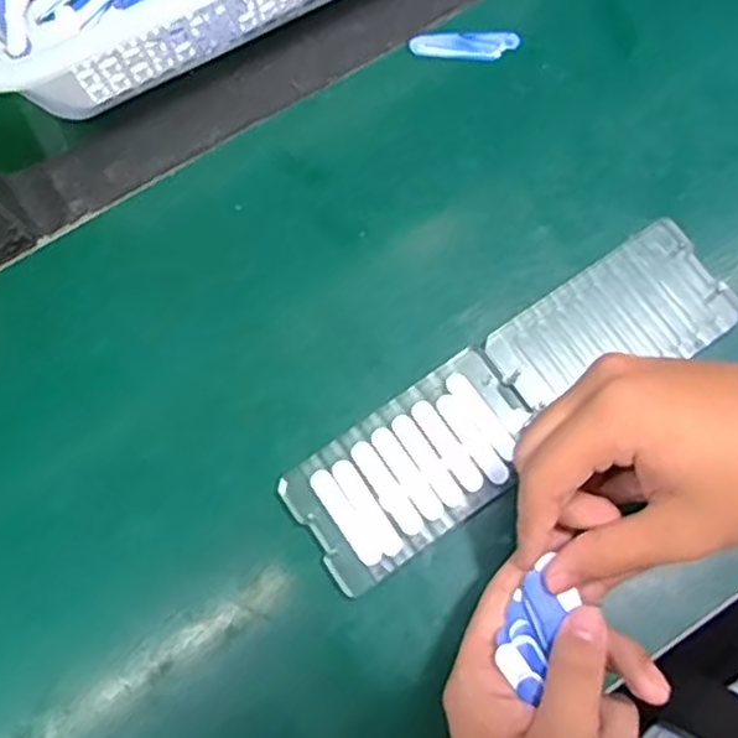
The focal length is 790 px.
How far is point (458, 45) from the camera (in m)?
0.45
